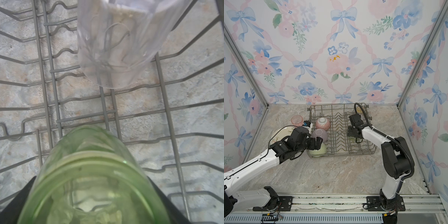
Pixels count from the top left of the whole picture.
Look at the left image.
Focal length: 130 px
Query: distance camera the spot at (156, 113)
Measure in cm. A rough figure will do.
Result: 16 centimeters
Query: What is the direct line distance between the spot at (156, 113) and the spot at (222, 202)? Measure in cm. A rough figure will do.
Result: 11 centimeters
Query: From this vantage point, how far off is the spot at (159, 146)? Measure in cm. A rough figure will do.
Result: 16 centimeters
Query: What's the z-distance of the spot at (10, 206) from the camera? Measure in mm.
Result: 56 millimeters
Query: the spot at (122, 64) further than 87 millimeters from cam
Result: Yes
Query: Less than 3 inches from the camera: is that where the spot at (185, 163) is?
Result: No
